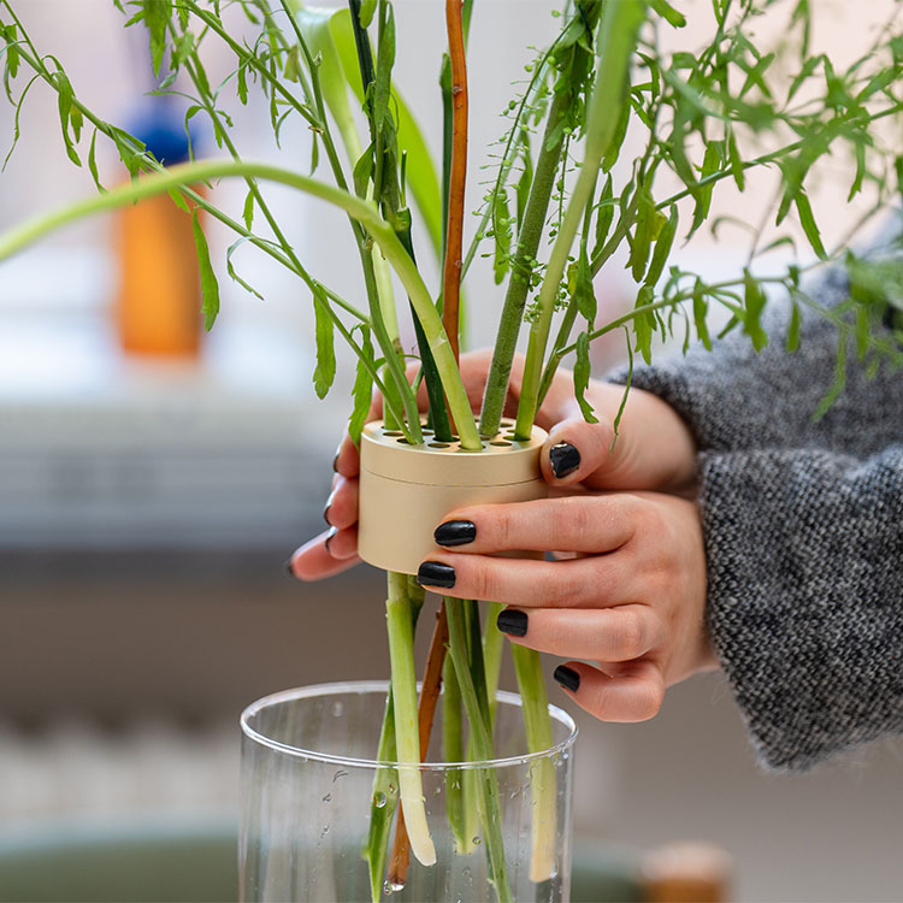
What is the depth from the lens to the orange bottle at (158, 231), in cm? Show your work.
Opposite edges: (158, 102), (158, 360)
Actual span across the view ≈ 23.7 cm
Apparent span = 360 − 102 = 258 px
Focal length ≈ 2270 px
Depth = focal length × actual span / apparent span = 2270 × 23.7 / 258 = 208.5 cm
